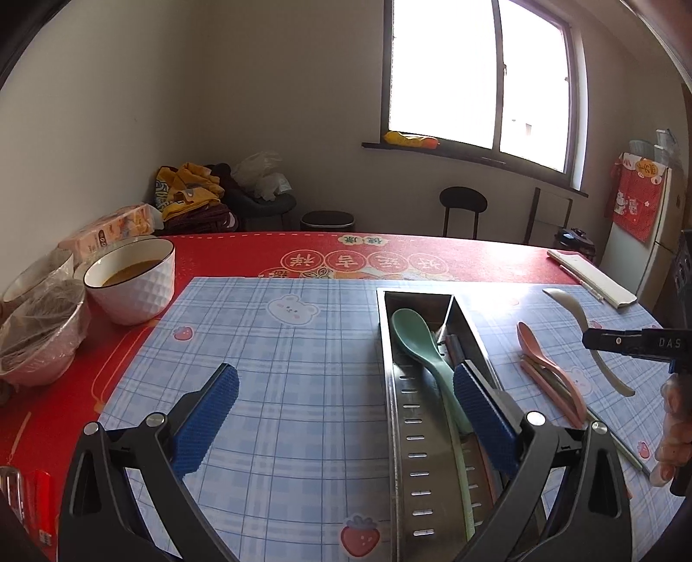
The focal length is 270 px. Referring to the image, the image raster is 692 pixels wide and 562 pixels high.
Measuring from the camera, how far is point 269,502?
0.423 ft

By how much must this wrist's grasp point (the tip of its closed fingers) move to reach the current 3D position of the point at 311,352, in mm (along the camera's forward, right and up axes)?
(130, -32, -31)

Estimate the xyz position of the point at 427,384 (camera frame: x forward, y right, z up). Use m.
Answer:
(0.227, 0.077, -0.089)

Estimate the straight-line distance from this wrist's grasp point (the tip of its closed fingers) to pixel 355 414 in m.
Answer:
0.10

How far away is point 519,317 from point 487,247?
0.897ft

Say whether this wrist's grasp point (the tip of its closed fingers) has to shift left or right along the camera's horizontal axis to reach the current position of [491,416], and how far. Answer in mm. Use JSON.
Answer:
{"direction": "right", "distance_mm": 50}

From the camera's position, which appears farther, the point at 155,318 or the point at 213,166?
the point at 213,166

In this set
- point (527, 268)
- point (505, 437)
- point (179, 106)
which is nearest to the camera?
point (505, 437)

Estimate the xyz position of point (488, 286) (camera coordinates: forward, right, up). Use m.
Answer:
(0.391, 0.235, 0.002)

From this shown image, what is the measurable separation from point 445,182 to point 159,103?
1.30m

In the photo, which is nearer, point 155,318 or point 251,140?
point 155,318

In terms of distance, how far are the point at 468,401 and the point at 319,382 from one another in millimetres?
160

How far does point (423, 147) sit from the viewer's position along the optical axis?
1.07 m

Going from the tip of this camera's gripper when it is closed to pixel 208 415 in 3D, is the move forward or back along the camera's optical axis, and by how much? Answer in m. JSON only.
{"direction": "back", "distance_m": 0.052}

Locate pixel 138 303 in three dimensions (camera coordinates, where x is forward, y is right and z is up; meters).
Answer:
(0.251, -0.248, -0.019)

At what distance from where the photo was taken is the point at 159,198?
0.68 meters

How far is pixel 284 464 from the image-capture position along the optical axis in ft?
0.52

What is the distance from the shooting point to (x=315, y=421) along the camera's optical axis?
19.2cm

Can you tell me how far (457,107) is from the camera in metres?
1.10

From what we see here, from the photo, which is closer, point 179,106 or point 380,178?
point 179,106

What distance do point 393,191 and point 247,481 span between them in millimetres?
1246

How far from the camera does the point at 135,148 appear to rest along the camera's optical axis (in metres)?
0.56

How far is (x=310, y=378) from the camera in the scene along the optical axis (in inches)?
9.12

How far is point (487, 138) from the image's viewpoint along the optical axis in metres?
1.18

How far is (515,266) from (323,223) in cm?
76.6

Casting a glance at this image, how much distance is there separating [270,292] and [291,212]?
0.94 meters

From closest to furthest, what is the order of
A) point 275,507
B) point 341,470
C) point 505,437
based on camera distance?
point 505,437
point 275,507
point 341,470
